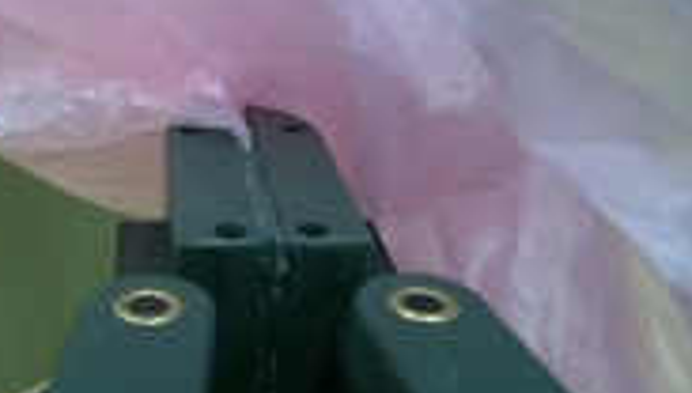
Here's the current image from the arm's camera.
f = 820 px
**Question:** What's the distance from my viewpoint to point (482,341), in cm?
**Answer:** approx. 7.5 centimeters

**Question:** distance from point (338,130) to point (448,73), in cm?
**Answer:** approx. 1.8 centimeters

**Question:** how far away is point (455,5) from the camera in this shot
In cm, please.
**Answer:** approx. 12.5 centimeters

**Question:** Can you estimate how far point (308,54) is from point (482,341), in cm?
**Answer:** approx. 5.8 centimeters

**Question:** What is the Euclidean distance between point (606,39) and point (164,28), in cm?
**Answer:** approx. 6.4 centimeters

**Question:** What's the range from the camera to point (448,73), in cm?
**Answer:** approx. 12.5 centimeters

